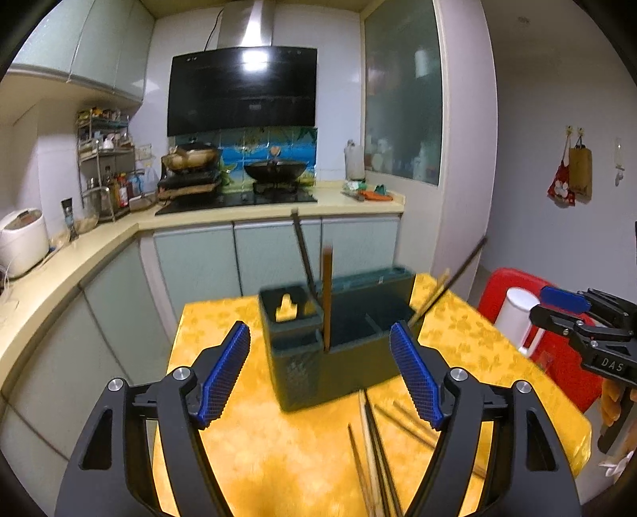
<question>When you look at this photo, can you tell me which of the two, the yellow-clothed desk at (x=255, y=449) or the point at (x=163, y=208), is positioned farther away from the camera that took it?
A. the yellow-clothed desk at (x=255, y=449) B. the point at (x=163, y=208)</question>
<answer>B</answer>
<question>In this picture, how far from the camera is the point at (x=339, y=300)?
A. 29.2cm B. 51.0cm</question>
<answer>A</answer>
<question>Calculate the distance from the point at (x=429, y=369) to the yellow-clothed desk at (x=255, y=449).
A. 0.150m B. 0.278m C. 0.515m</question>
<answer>B</answer>
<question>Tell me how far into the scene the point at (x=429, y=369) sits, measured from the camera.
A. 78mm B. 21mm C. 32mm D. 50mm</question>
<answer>A</answer>
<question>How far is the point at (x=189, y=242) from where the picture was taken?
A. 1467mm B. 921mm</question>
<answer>B</answer>
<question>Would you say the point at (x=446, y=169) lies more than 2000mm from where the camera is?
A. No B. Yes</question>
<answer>A</answer>
